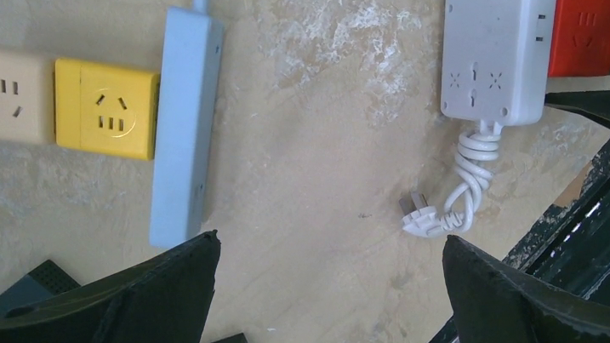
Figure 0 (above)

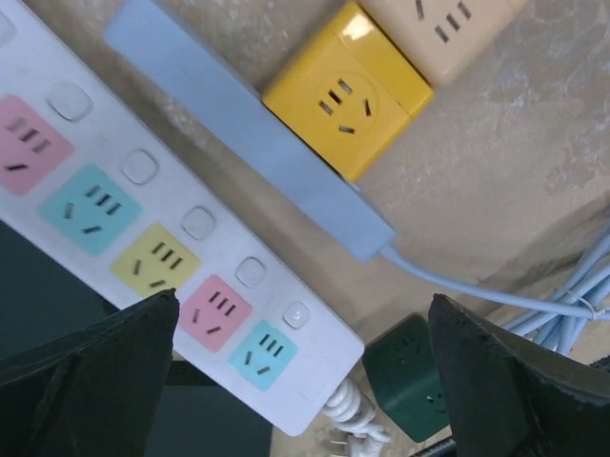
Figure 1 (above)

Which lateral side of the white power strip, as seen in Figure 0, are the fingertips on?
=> left
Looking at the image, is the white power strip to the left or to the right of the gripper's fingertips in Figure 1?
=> left
